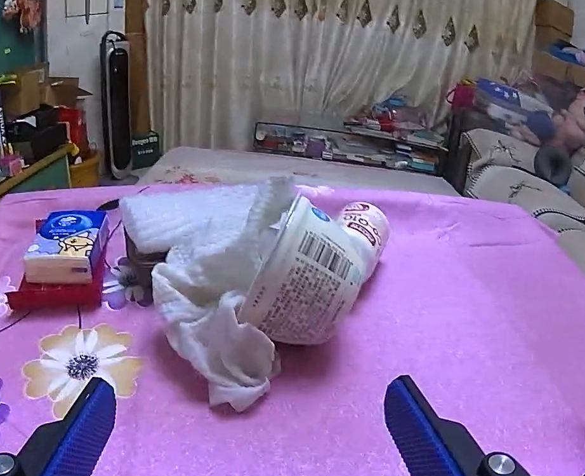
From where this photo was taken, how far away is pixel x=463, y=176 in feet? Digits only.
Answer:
7.0
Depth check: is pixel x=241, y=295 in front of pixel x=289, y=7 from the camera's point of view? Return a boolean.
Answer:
true
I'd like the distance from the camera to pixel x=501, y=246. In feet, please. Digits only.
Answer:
1.2
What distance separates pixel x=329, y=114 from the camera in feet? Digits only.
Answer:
8.9
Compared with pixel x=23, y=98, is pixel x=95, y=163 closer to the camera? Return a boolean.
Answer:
false
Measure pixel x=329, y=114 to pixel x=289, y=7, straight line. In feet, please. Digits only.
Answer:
2.7
